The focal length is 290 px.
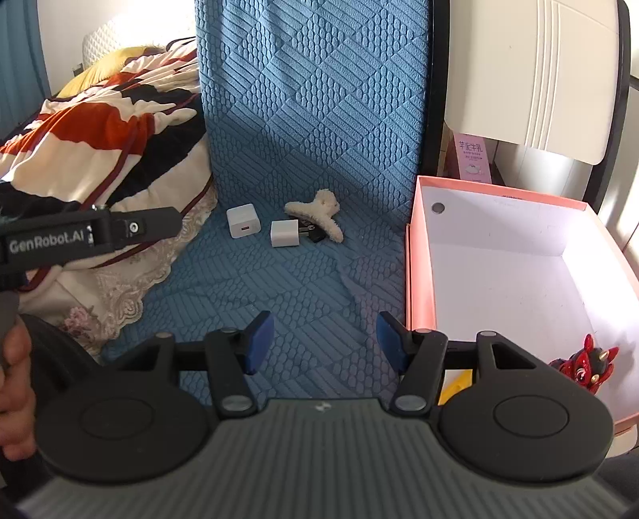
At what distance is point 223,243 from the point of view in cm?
42.0

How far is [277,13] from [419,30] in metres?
0.174

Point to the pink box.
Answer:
(417, 255)

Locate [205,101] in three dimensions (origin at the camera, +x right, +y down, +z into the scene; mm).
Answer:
(-171, -213, 373)

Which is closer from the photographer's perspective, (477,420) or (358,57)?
(477,420)

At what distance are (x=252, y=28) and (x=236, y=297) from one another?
34.5cm

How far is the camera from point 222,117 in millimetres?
388

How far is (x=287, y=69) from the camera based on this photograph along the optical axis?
1.077ft

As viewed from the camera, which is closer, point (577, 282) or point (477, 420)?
point (477, 420)

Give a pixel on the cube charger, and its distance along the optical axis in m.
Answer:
(242,220), 0.422 m

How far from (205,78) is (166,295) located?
302mm

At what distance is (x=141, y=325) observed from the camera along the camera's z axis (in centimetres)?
30.8

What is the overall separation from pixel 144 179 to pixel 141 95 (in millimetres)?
235

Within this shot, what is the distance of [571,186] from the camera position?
1.579ft

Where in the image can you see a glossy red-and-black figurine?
(585, 363)

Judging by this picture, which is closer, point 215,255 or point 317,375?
point 317,375

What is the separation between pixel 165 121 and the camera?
0.376 meters

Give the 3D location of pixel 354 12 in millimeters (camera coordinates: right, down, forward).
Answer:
(35, -273, 266)

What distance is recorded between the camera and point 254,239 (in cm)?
42.5

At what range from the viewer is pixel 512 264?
36.7cm
